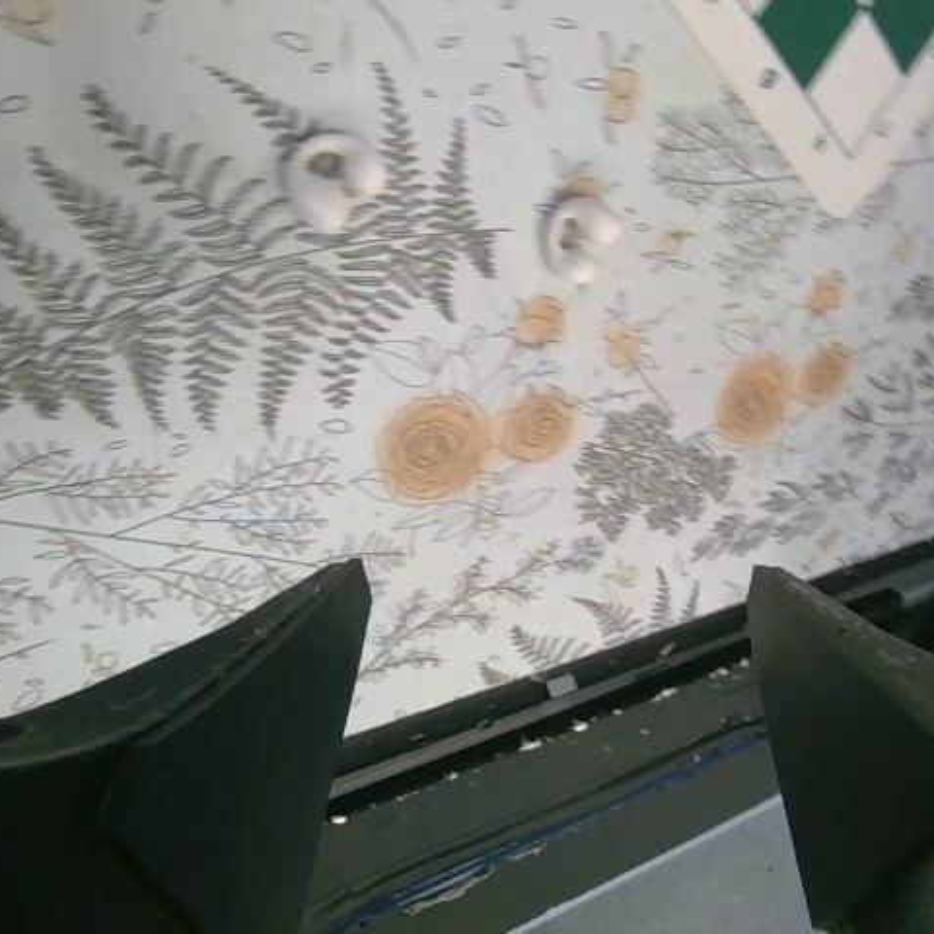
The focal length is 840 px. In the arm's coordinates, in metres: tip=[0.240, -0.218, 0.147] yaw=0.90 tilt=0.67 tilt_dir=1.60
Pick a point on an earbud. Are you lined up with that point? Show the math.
Earbud: pixel (335, 166)
Spot straight below the gripper: (323, 363)
Gap right in the picture ≈ 0.008 m
Gap up in the picture ≈ 0.057 m
Picture right, in the arm's axes = (cos(yaw), sin(yaw)) = (cos(0.90), sin(0.90)) = (0.622, 0.783)
Picture up, in the arm's axes = (-sin(yaw), cos(yaw)) = (-0.783, 0.622)
Move = gap right · picture right + gap up · picture up = 0.008 · (0.622, 0.783) + 0.057 · (-0.783, 0.622) = (-0.040, 0.042) m
Goal = tip + move = (0.240, -0.218) + (-0.040, 0.042) = (0.200, -0.176) m
Length of the move = √((-0.040)² + 0.042²) = 0.058 m
Lined up (within 0.02 m)? 0.058 ≥ 0.02, so no
